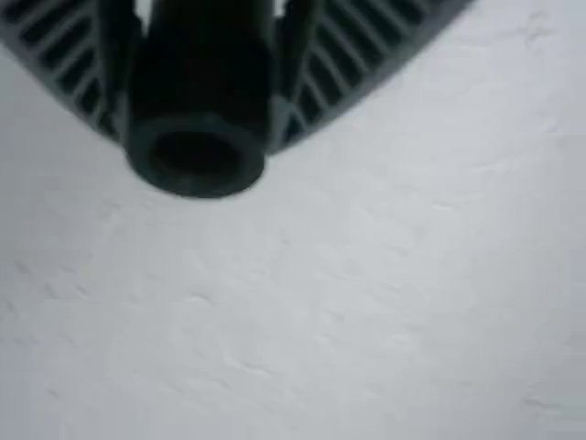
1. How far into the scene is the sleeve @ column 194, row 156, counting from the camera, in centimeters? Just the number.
9.3
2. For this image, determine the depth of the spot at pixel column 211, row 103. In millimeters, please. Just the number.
78
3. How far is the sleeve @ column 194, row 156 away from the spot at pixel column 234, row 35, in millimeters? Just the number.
27
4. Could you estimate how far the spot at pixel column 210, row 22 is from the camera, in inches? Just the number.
3.3
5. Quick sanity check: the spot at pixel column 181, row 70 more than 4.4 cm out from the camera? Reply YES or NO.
YES
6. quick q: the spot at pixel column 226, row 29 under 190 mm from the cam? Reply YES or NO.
YES
